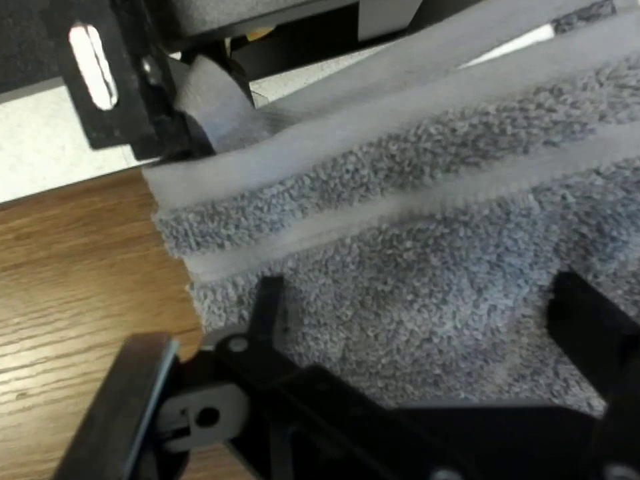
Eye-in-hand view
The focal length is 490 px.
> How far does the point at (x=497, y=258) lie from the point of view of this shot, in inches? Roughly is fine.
5 inches
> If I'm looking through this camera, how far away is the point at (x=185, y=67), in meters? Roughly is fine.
0.14 meters
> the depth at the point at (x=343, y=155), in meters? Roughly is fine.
0.13 meters
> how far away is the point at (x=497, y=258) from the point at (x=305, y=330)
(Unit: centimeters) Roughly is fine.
6 centimeters
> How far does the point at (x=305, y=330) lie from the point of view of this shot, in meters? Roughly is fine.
0.15 meters
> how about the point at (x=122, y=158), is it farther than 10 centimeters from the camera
yes
